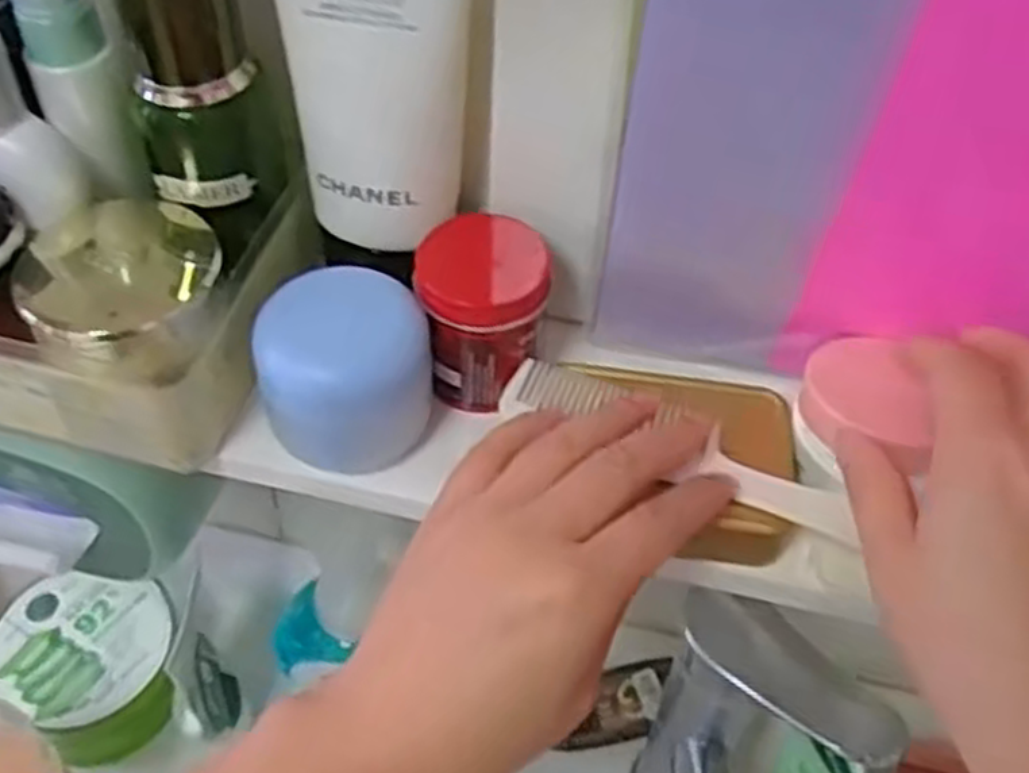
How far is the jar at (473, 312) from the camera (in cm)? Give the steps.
Opposite edges: (483, 212), (483, 413)
Physical size: about 7.9 cm
Size in the image = 413 - 212 = 201 px
Focal length: about 1020 px
Depth = focal length * physical size / size in the image = 1020 * 7.9 / 201 = 40.1 cm
